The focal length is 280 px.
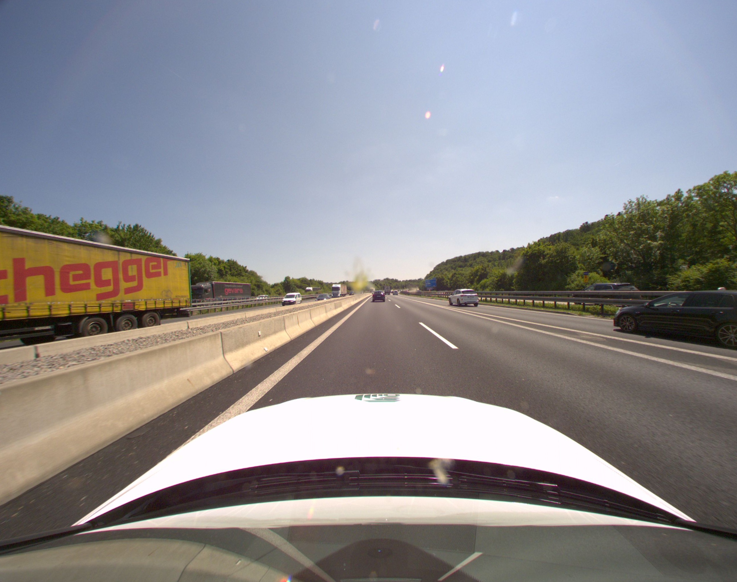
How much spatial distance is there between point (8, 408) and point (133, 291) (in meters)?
13.4

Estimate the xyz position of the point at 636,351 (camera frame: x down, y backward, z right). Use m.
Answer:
(1.47, -6.56, 6.25)

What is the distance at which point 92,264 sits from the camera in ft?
36.2

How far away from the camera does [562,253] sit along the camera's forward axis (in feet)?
142

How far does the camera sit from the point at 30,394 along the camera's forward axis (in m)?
2.35

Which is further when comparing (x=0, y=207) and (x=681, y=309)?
(x=0, y=207)

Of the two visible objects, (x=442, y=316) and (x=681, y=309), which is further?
(x=442, y=316)

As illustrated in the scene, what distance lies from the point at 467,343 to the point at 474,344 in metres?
0.22

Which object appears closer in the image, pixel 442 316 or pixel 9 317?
pixel 9 317

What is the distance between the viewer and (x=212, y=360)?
4.88m

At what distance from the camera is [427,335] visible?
30.7 feet

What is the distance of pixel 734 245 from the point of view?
44.0 meters

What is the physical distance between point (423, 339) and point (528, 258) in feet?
162

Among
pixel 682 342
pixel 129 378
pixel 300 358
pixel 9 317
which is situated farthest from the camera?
pixel 9 317

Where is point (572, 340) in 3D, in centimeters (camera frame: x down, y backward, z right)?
(148, -820, 592)

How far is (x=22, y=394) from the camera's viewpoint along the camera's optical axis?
7.53 feet

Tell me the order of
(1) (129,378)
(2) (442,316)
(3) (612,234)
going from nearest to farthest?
(1) (129,378) < (2) (442,316) < (3) (612,234)

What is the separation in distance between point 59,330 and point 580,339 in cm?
1948

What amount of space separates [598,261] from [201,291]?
63179 mm

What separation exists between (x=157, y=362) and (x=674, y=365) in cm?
889

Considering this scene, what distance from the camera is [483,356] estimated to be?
634cm

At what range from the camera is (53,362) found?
13.4ft

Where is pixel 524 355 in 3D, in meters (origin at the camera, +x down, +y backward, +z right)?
(1.50, -6.29, 3.44)
